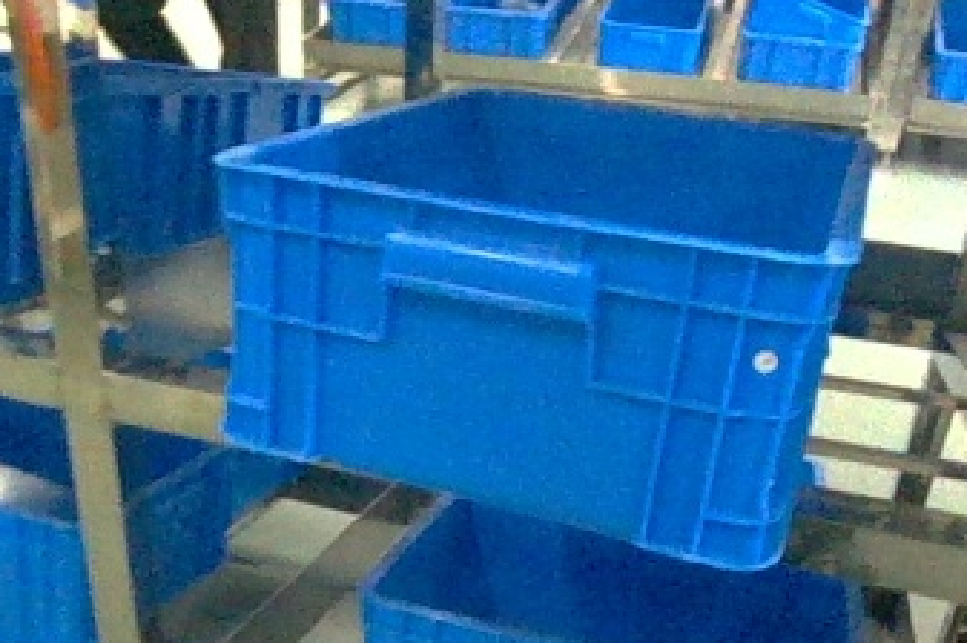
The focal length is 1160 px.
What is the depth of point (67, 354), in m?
0.80
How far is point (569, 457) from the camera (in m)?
0.58
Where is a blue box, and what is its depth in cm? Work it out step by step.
Position in the image: (526, 305)
Opposite edges: (233, 280), (825, 355)
Apparent size = √((825 - 233)² + (355 - 280)²) = 597 px
True size ≈ 30.3 cm
Depth = focal length · true size / apparent size = 1160 · 30.3 / 597 = 58.9 cm
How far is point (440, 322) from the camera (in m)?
0.58
